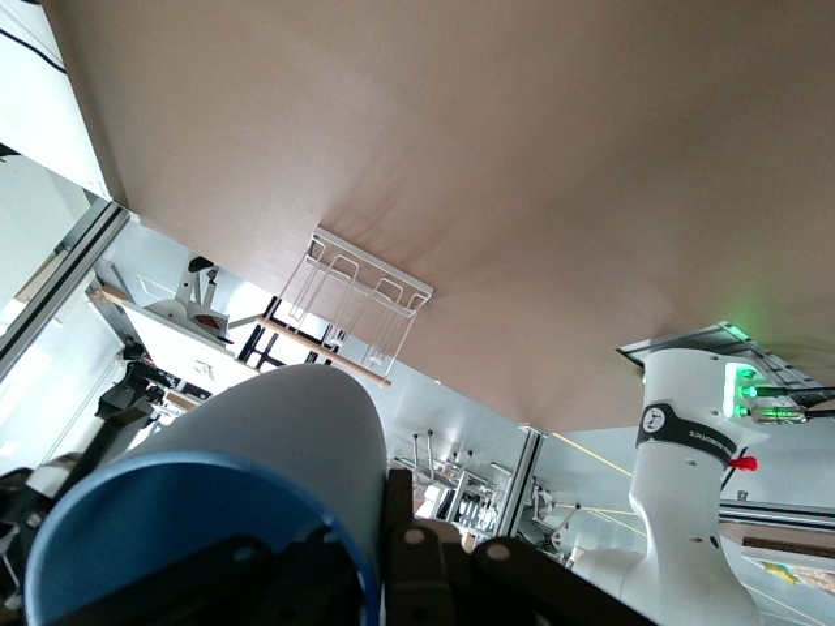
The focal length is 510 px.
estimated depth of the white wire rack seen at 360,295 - 101.0cm
